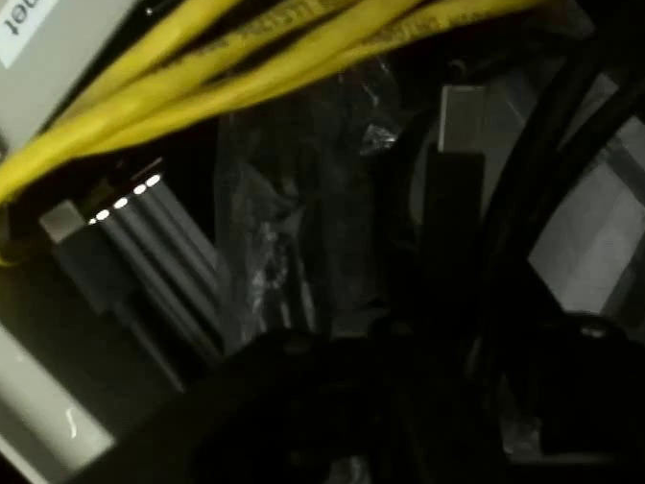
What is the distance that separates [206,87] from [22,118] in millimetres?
51

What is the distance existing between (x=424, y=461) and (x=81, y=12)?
12.2 centimetres

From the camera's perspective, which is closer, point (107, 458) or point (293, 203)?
point (107, 458)

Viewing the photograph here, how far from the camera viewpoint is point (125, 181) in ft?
0.561

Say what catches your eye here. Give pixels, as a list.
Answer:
- USB plug (462, 119)

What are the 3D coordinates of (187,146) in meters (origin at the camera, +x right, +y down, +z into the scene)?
(-0.033, -0.023, 0.173)

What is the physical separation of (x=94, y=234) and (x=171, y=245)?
1.9 centimetres

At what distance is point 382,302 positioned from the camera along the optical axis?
150mm

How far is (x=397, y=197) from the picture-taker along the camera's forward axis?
0.532ft

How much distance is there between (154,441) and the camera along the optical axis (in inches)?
3.73

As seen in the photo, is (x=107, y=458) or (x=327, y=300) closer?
(x=107, y=458)

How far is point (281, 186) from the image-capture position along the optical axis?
161mm

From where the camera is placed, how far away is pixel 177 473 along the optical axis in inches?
3.48

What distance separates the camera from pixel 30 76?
0.159 m

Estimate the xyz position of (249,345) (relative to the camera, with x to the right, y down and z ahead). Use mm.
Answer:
(-12, 18, 119)

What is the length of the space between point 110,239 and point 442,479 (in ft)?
0.381

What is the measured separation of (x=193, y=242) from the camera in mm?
172

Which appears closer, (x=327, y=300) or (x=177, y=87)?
(x=177, y=87)
